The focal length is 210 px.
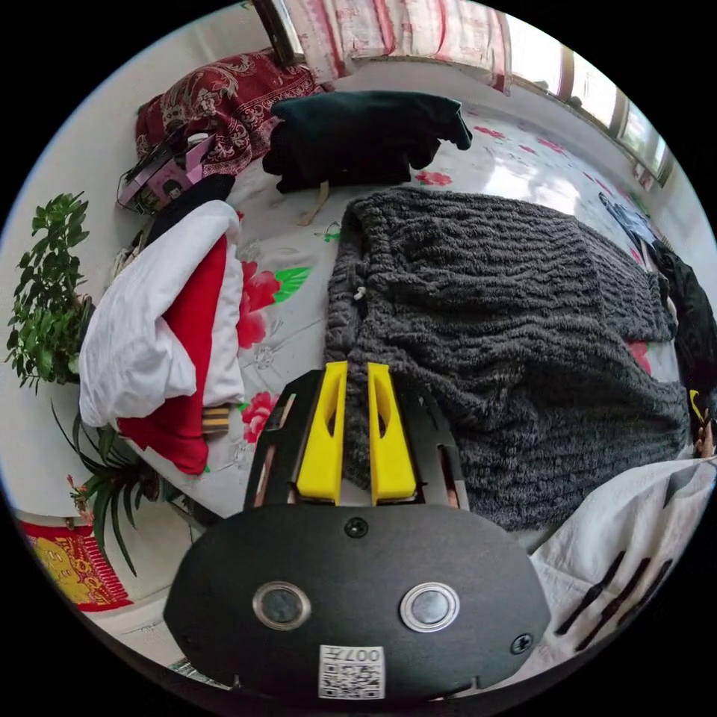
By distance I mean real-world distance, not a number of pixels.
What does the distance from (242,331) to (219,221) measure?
20.3cm

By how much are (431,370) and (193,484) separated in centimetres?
47.6

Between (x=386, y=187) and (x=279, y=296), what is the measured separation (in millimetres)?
386

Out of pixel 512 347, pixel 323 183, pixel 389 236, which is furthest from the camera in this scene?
pixel 323 183

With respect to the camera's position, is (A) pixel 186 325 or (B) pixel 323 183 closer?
(A) pixel 186 325

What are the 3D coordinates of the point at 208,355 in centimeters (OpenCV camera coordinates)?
(-24.2, -1.2, 27.7)

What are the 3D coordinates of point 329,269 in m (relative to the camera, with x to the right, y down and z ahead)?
(-0.060, -0.174, 0.361)

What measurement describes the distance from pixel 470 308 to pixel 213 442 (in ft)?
1.53

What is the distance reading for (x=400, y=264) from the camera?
0.946ft

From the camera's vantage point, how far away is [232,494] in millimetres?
276

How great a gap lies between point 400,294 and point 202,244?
30.3cm

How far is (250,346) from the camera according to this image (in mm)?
342

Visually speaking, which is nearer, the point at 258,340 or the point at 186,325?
the point at 186,325

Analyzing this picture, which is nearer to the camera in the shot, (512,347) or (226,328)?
(512,347)

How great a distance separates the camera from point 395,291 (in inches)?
10.72

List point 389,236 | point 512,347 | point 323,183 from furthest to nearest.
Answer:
point 323,183 > point 389,236 > point 512,347

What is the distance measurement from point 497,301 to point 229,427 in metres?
0.46

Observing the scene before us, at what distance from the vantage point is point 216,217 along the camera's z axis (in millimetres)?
246

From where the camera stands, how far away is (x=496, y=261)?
27.1 cm

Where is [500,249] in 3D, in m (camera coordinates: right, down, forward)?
(0.233, -0.194, 0.279)

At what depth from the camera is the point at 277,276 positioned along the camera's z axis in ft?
1.22

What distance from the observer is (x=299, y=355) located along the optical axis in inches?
12.86

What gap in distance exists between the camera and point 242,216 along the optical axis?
457 millimetres
